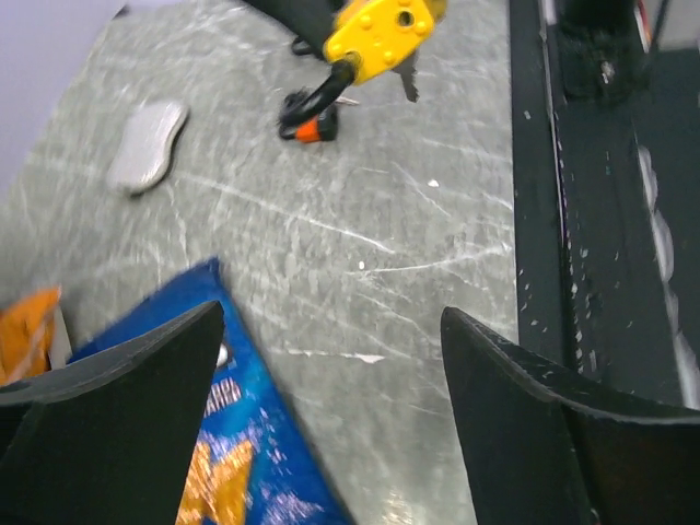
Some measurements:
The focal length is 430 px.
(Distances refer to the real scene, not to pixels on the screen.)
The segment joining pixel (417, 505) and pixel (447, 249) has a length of 8 inches.
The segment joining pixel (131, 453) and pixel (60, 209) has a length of 24 inches.
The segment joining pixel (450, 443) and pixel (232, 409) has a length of 7 inches.
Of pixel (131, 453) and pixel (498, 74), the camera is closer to pixel (131, 453).
